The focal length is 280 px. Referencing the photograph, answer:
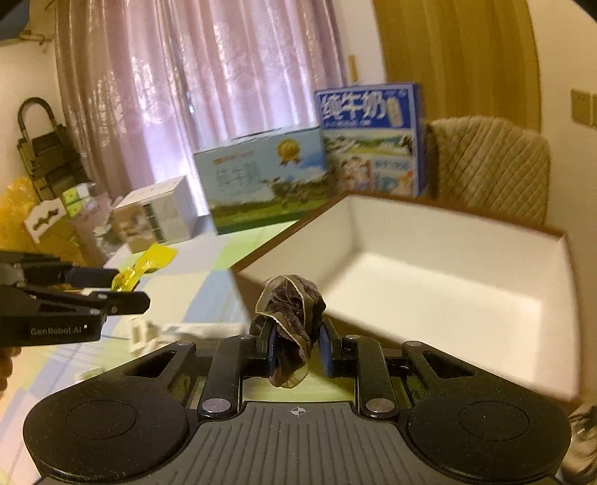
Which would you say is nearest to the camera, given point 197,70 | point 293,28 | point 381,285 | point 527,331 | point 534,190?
point 527,331

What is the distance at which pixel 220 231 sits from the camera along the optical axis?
2.079 ft

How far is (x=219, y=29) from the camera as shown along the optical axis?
1.073 metres

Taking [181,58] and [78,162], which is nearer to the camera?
[181,58]

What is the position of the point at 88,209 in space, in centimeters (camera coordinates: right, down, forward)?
(-103.7, -24.0, 107.7)

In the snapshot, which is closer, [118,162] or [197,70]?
[197,70]

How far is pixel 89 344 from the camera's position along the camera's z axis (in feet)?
1.253

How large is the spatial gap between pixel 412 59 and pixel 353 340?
0.691 m

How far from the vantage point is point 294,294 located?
0.440ft

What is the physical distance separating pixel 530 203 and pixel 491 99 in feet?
1.027

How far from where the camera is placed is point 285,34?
109.7cm

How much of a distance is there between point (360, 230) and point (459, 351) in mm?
257

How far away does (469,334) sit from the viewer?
29.3 centimetres

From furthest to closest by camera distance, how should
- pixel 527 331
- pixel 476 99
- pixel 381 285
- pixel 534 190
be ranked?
pixel 534 190
pixel 476 99
pixel 381 285
pixel 527 331

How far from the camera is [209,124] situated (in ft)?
4.514

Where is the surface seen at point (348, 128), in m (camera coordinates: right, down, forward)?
(0.105, -0.275, 0.543)

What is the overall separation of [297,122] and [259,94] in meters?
0.261

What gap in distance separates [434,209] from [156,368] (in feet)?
1.228

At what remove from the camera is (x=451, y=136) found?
54.4 centimetres

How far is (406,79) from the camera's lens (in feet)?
1.743

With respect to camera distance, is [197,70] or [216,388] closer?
[216,388]

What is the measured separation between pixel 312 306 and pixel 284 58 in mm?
1472

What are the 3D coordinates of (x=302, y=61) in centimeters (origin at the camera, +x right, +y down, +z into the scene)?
(1.5, -100.0, 117.0)
